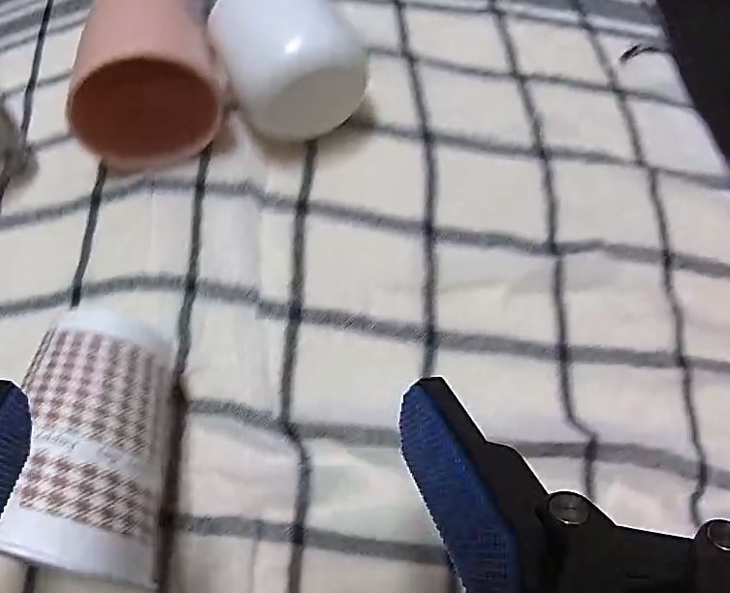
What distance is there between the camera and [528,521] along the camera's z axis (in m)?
0.083

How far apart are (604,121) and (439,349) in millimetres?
158

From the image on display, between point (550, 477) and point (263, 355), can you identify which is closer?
point (550, 477)

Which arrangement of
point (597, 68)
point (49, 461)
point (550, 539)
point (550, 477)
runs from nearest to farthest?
point (550, 539) → point (49, 461) → point (550, 477) → point (597, 68)

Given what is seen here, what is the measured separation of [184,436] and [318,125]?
15.4 centimetres

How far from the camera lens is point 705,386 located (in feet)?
0.782

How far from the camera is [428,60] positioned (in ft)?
1.028

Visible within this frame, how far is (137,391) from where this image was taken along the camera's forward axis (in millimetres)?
193

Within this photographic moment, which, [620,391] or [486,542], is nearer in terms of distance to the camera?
[486,542]

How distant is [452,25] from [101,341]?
26.3 cm

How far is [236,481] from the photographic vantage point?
0.728ft

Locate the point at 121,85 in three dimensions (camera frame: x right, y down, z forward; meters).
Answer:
(-0.119, -0.105, 0.267)

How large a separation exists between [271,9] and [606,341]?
0.686ft

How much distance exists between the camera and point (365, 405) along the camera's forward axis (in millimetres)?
236

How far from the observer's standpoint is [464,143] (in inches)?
11.42

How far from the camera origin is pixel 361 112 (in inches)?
11.73

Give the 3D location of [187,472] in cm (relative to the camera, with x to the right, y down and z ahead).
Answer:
(-6.7, 7.1, 22.3)

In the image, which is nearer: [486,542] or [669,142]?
[486,542]

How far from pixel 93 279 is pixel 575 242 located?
0.226 metres

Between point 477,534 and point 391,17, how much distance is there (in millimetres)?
311

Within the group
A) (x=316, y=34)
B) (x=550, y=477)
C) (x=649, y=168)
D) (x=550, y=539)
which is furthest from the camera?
(x=649, y=168)

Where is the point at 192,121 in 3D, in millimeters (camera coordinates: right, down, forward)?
(-83, -86, 276)

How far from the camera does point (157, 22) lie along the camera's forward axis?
0.241 metres
